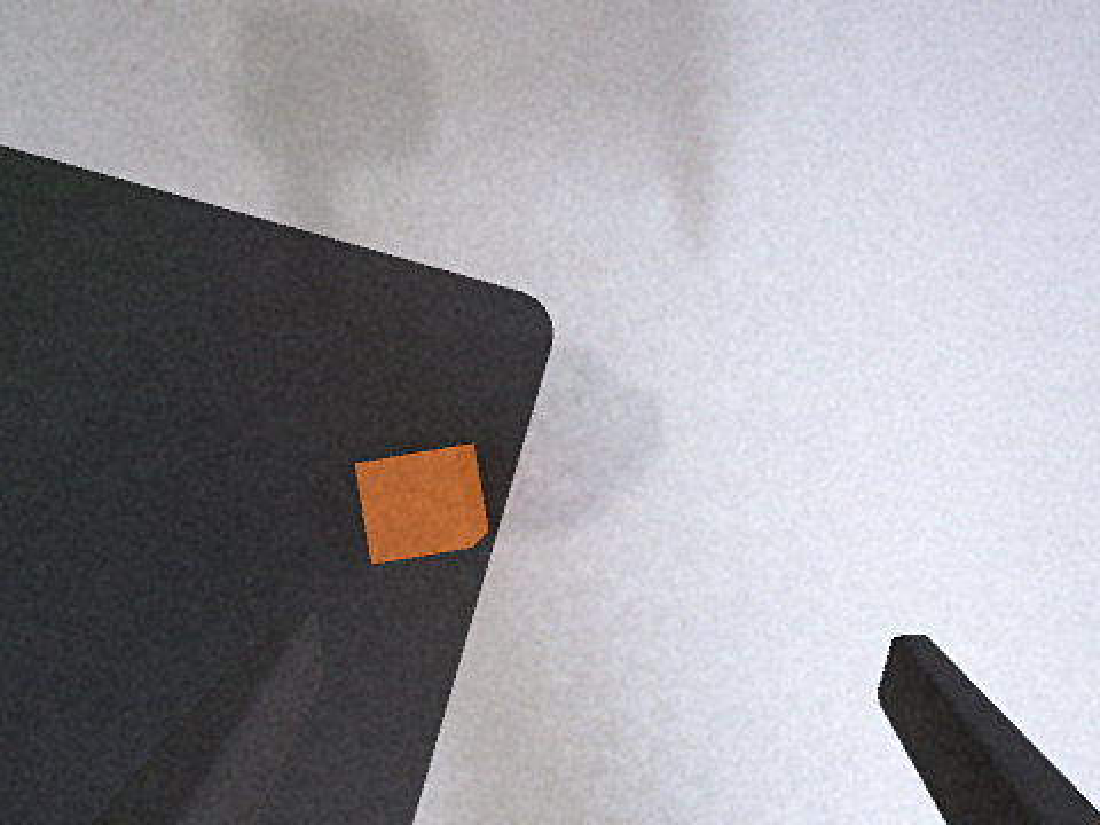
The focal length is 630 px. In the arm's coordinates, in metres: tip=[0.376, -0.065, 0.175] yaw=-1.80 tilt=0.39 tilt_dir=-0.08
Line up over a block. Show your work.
Block: pixel (422, 503)
Where the gripper would land: (600, 531)
Error right in the picture ≈ -0.062 m
Error up in the picture ≈ 0.012 m
Picture right, in the arm's axes = (cos(yaw), sin(yaw)) = (cos(-1.80), sin(-1.80)) = (-0.227, -0.974)
Picture up, in the arm's axes = (-sin(yaw), cos(yaw)) = (0.974, -0.227)
Move = error right × picture right + error up × picture up = -0.062 × (-0.227, -0.974) + 0.012 × (0.974, -0.227) = (0.026, 0.058) m
Target = tip + move = (0.376, -0.065) + (0.026, 0.058) = (0.402, -0.007) m
Length of the move = √(0.026² + 0.058²) = 0.064 m
Lined up already (within 0.02 m)? 0.064 ≥ 0.02, so no
